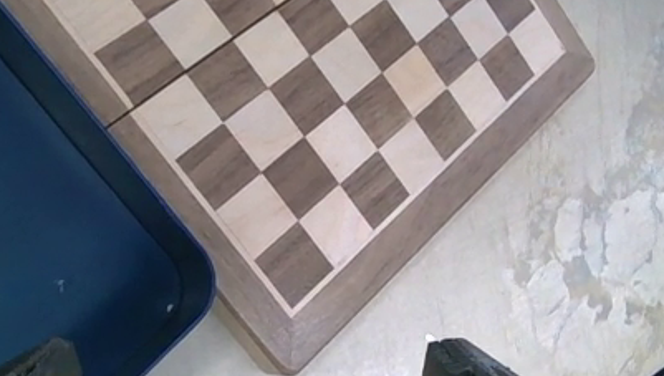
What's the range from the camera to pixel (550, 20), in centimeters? Around 45.4 cm
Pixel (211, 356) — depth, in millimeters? Around 340 mm
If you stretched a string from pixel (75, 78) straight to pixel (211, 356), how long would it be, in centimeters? Around 14.4 cm
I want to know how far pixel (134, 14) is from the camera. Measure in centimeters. Around 32.6 cm
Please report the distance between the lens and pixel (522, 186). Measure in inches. Around 17.8 in
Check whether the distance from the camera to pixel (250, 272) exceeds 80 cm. No
